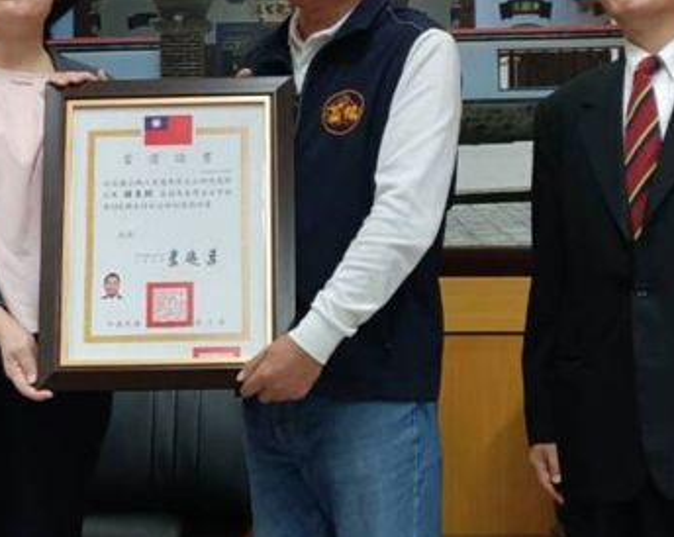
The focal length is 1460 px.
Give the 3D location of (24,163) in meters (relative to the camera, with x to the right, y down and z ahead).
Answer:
(-0.47, -0.16, 2.19)

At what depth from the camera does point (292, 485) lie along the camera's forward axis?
7.47 feet

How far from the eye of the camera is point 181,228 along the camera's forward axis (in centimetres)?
216

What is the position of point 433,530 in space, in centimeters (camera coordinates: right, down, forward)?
(15, 40, 221)

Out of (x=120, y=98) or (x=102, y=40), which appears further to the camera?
(x=102, y=40)

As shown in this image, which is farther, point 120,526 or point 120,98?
point 120,526

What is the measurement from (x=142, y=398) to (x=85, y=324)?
86 cm

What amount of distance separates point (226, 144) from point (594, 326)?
0.60 m

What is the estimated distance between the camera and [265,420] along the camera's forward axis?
227cm

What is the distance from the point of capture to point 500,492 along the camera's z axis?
329 cm

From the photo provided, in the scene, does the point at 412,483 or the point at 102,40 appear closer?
the point at 412,483

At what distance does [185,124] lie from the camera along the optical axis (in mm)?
2196

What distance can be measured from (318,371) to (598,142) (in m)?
0.54

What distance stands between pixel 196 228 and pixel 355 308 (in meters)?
0.28

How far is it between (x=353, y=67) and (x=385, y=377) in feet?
1.51

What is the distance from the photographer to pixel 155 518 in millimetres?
2958

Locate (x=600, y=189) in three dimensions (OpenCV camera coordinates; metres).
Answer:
(0.38, -0.11, 2.18)

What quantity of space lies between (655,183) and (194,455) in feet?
3.90

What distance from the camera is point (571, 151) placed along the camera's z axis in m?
2.25

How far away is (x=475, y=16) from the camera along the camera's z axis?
130 inches

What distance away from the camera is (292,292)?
6.93 feet
